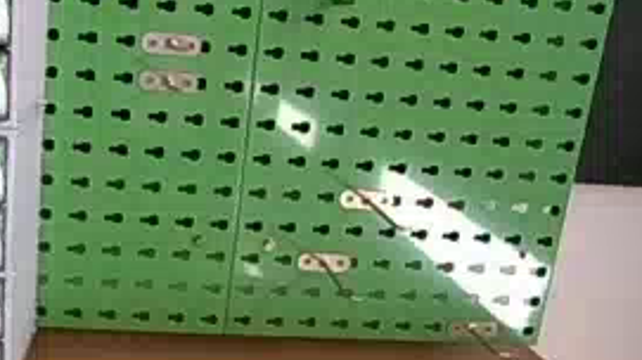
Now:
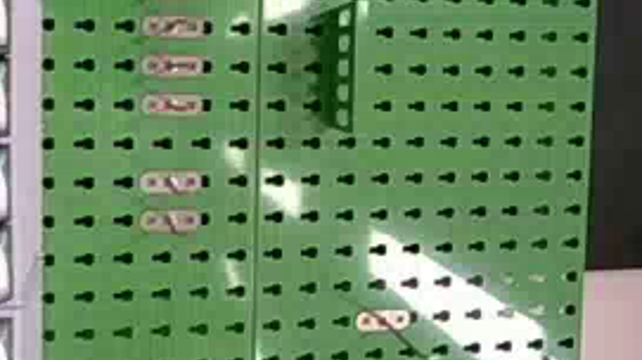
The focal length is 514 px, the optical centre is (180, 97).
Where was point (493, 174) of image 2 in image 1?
[496, 69]
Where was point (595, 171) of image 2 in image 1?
[605, 78]
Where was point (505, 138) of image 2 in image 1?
[514, 34]
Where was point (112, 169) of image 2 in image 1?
[116, 26]
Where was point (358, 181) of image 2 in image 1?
[358, 62]
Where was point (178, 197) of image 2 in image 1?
[178, 60]
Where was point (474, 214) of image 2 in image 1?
[471, 107]
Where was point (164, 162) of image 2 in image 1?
[167, 24]
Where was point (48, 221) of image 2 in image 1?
[51, 71]
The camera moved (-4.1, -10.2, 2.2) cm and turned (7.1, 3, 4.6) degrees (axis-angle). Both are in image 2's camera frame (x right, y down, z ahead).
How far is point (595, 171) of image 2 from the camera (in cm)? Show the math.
In image 1: (605, 78)
Lens distortion: too large to triangulate
Estimated depth ~ 91.5 cm
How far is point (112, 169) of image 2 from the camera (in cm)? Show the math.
In image 1: (116, 26)
Lens distortion: small
Corrected for the turn = (116, 26) rotated by (-7.1, -3, -4.6) degrees = (86, 96)
Shift in y = 96 - 169 = -73 px
Pixels from centre = 96 - 97 = -1 px
Depth = (focal length * move down - pixels from centre * move ahead) / shift = (514 * (-10.2) - (-1) * 2.2) / (-73) = (-5242.8 - (-2.2)) / (-73) = -5240.6 / (-73) = 71.8 cm
